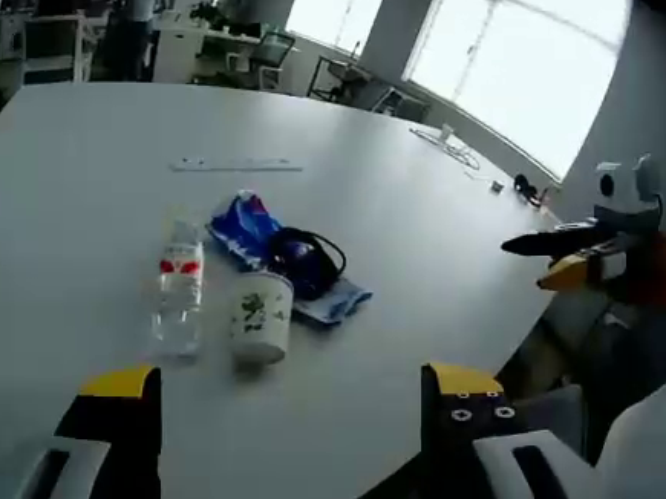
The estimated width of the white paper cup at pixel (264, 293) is 0.057 m.
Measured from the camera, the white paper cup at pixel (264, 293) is 0.319 m away.
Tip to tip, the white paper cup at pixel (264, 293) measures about 0.096 m.
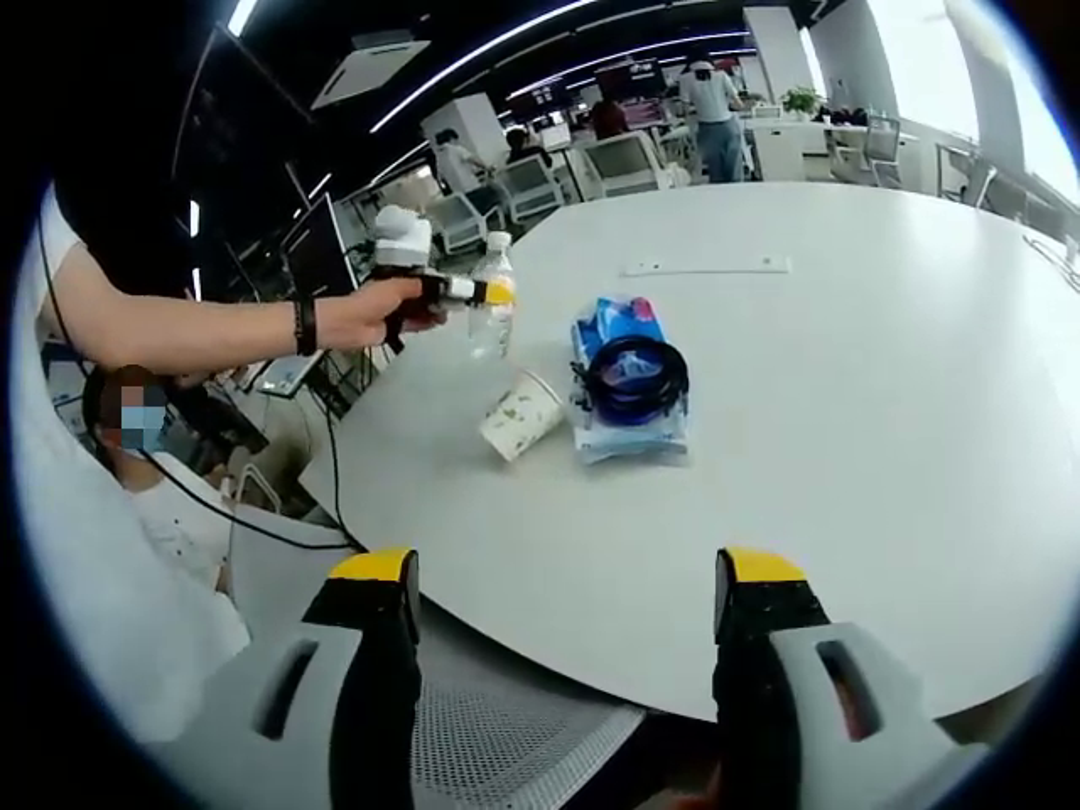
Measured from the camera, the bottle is 0.434 m away.
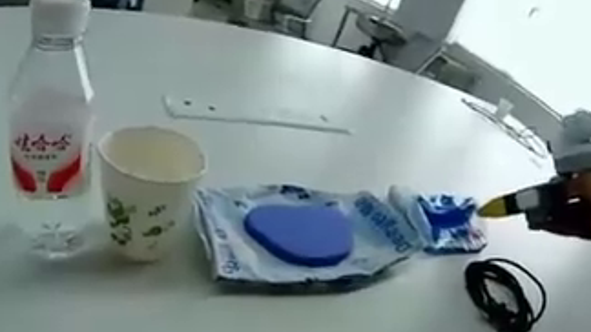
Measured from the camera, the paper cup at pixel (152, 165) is 0.270 m away.
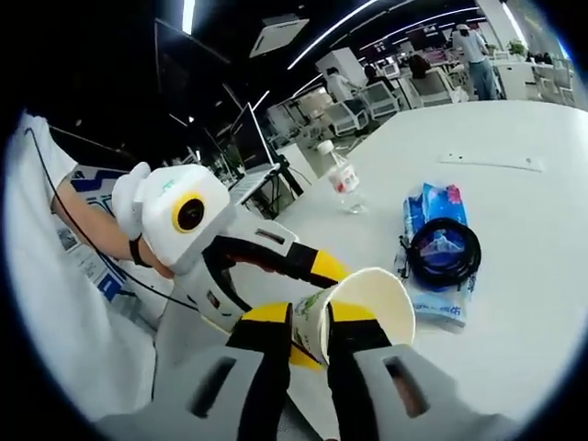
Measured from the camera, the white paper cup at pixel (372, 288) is 0.112 m away.
